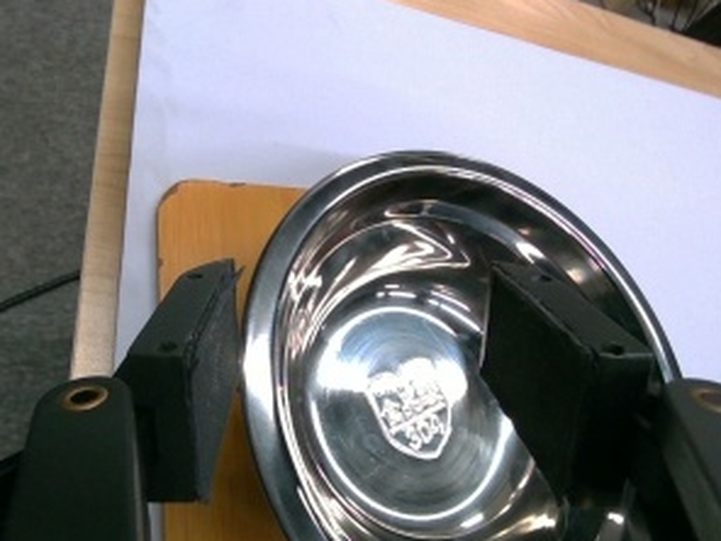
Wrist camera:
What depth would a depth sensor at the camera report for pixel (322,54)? About 23.5cm.
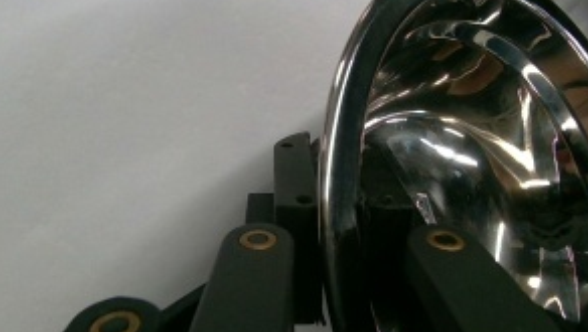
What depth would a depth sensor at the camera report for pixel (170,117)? About 13.6cm.
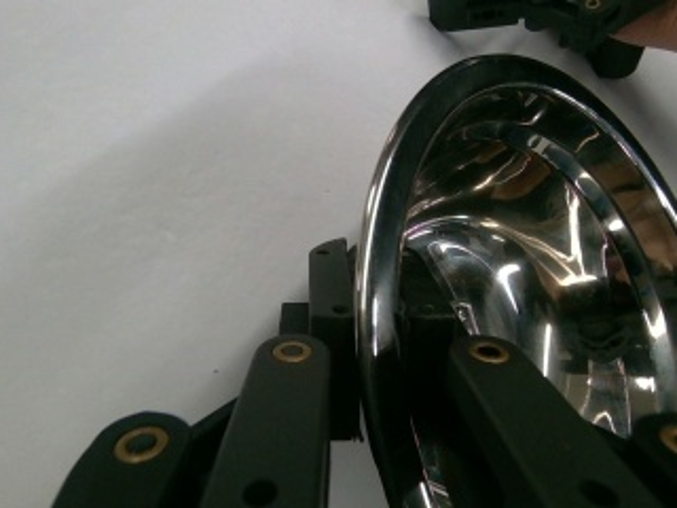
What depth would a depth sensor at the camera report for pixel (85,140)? About 13.1cm.
